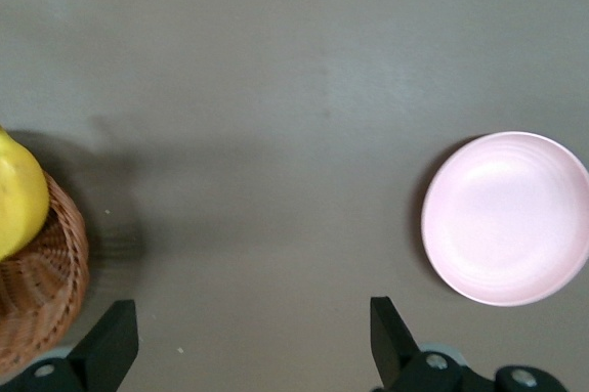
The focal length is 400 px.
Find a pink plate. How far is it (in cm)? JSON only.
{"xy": [510, 221], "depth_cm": 45.1}
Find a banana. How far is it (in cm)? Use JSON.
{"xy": [22, 194], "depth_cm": 33.7}
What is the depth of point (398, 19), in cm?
43.6
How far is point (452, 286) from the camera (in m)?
0.442
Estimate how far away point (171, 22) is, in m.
0.431
